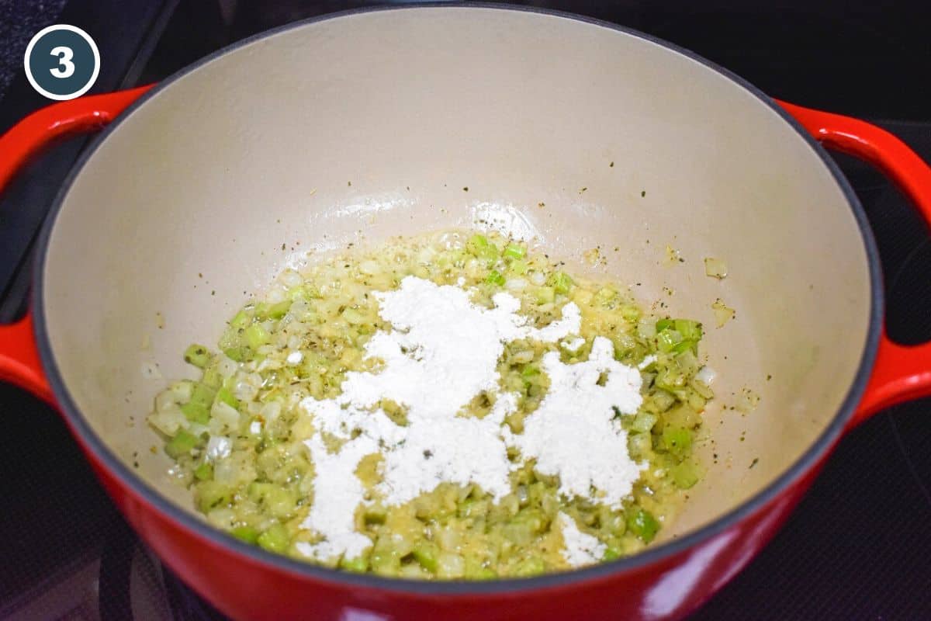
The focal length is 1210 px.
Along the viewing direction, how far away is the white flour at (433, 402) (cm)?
42.9

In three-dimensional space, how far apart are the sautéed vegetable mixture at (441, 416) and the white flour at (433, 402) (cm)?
0.7

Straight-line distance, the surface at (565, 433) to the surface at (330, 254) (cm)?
13.1

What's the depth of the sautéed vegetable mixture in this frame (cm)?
42.6

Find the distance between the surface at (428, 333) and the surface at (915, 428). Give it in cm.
17.8

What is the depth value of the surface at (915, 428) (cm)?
42.6

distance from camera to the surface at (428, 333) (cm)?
45.1

